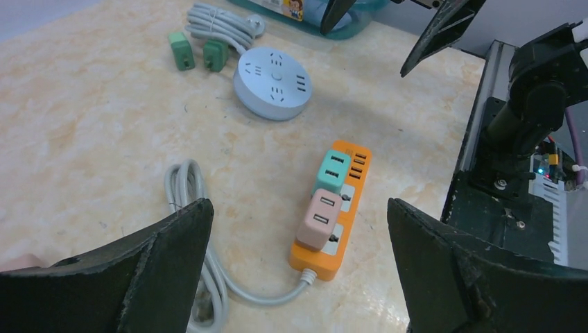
**Question:** How far must the fingertips go to be at the round white socket near (272, 83) (millimetres)? Digits only.
**Answer:** 285

**Question:** Should the hand be moved left or right to match up with the green plug near (178, 41)?
**Answer:** left

**Question:** Robot self-check: advance 17 mm in gripper direction; still short of the pink USB plug near (317, 225)? True or false?
**Answer:** true

**Question:** Which side would I find the orange power strip on relative to my fingers, left or right?
**Answer:** right

**Question:** How far is the green plug near (178, 41) from where the picture was taken (millimetres)? Digits only.
**Answer:** 444

**Question:** To grab the pink USB plug near (317, 225), do I steer left or right?
**Answer:** right

**Question:** How far must I push the gripper forward so the fingertips line up with the orange power strip (millimetres)? Digits only.
**Answer:** 29

**Question:** The teal USB plug near (333, 169) is on the left or the right of the end effector?
**Answer:** right

